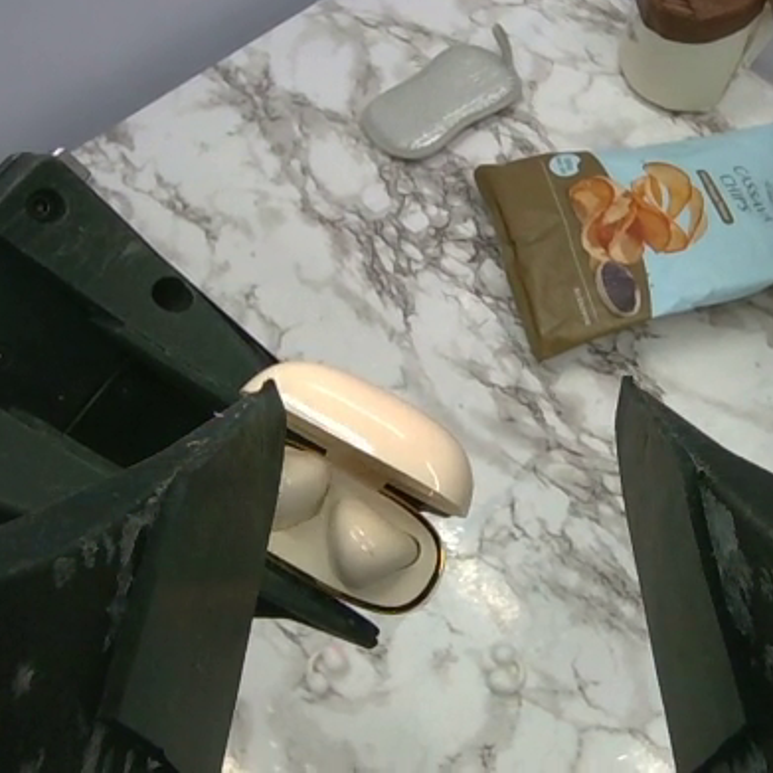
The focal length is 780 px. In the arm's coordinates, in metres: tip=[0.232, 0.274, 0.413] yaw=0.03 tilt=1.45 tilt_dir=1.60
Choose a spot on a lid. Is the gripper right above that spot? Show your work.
Lid: at (374, 437)
Where the gripper would land: (450, 426)
Offset right in the picture ≈ -0.014 m
Offset up in the picture ≈ -0.004 m
Picture right, in the arm's axes = (cos(yaw), sin(yaw)) = (cos(0.03), sin(0.03)) = (1.000, 0.030)
Picture up, in the arm's axes = (-sin(yaw), cos(yaw)) = (-0.030, 1.000)
Move = offset right × picture right + offset up × picture up = -0.014 × (1.000, 0.030) + (-0.004) × (-0.030, 1.000) = (-0.014, -0.004) m
Goal = tip + move = (0.232, 0.274) + (-0.014, -0.004) = (0.218, 0.270) m
Length of the move = √((-0.014)² + (-0.004)²) = 0.015 m
Lined up (within 0.02 m)? 0.015 < 0.02, so yes
